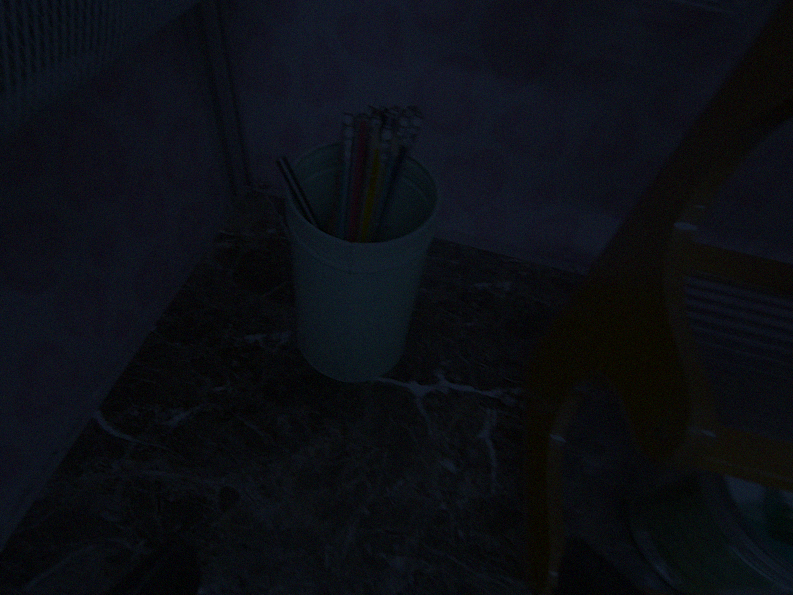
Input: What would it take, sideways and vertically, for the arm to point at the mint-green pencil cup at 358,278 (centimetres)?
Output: 0.9 cm to the left, 0.7 cm up
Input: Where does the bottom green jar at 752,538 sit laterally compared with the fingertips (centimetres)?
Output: 20.4 cm to the right
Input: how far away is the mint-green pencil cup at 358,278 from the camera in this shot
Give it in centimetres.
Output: 24.6 cm
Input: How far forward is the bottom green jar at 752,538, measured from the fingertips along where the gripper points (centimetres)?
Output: 7.8 cm
